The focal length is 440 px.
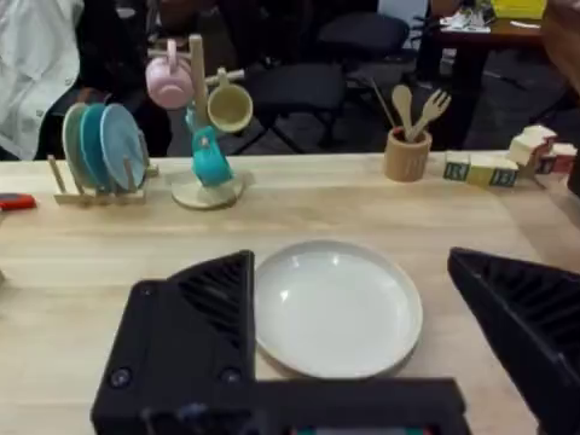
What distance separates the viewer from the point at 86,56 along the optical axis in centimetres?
108.9

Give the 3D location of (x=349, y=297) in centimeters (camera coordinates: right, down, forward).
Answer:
(6.1, 8.3, 46.1)

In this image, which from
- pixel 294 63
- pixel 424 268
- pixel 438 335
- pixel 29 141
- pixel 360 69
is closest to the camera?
pixel 438 335

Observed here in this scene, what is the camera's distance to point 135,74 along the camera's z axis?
1.14 metres

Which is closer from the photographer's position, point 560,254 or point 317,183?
point 560,254

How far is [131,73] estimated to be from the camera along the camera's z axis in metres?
1.14

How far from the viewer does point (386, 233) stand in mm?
531

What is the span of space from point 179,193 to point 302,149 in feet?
5.84

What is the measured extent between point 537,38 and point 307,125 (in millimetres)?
1333

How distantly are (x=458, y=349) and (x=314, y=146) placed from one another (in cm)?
199.0

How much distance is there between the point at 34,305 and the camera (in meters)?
0.44

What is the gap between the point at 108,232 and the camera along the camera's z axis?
1.707 feet

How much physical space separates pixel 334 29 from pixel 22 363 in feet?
6.32

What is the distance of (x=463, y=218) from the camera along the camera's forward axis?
55.4 cm

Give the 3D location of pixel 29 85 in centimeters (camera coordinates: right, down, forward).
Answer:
(-63.0, -32.0, 102.1)

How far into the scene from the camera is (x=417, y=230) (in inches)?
21.16

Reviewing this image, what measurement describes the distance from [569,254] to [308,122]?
6.959 feet

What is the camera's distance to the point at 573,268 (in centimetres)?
50.0

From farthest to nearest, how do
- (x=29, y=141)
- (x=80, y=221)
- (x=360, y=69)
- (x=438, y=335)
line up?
1. (x=360, y=69)
2. (x=29, y=141)
3. (x=80, y=221)
4. (x=438, y=335)

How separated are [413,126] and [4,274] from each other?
1.788ft

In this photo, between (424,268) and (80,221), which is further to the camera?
(80,221)

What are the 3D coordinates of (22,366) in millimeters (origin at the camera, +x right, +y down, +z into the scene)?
(-249, 139, 390)

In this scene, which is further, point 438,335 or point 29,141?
point 29,141
